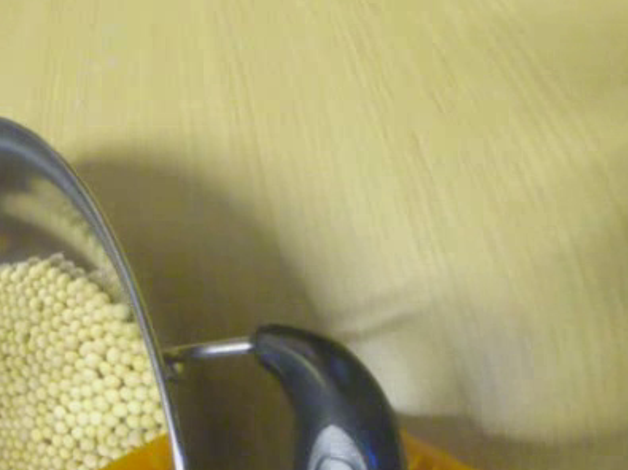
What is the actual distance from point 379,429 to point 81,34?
30.3 cm

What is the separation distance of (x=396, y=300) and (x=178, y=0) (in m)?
0.223

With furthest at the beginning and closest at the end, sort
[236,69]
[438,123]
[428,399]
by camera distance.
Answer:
[236,69] > [438,123] > [428,399]

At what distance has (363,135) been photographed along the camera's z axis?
19.2 centimetres

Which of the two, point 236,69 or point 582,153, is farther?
point 236,69

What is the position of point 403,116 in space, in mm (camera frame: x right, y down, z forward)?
(35, -51, 190)

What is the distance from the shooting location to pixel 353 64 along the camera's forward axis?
0.673 feet

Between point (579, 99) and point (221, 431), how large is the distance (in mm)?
188

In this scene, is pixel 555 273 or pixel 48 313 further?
pixel 48 313

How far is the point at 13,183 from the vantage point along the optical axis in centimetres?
18.1

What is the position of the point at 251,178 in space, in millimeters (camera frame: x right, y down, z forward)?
(-24, -25, 200)

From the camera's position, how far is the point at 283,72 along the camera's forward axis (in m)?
0.215

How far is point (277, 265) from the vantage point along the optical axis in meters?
0.185

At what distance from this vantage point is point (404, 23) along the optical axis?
20.5cm

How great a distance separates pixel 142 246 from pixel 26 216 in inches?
2.10

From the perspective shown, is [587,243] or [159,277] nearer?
[587,243]

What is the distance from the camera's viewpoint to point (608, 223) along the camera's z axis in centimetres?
15.4

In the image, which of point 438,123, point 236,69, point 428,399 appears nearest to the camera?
point 428,399

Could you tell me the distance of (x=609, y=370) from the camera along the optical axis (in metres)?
0.138

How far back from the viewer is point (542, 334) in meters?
0.149

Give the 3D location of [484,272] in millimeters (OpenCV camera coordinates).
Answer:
(56, 14, 162)

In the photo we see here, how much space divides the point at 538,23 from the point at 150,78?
18.7cm

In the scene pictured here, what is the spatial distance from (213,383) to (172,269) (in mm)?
56
